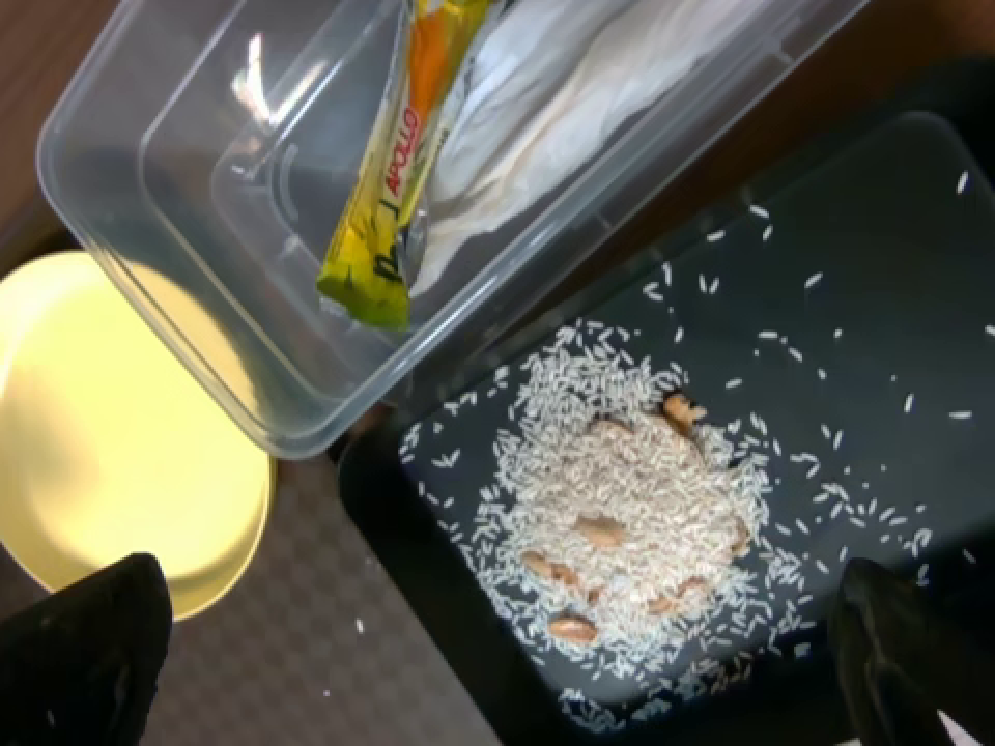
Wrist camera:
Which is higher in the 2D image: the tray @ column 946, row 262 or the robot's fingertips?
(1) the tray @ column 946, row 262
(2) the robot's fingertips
(1) the tray @ column 946, row 262
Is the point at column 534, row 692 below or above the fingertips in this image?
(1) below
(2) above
(1) below
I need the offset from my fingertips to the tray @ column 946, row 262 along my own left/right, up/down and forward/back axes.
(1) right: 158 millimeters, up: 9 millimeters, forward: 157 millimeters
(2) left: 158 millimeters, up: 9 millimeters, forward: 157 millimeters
(1) right: 158 millimeters, up: 9 millimeters, forward: 157 millimeters
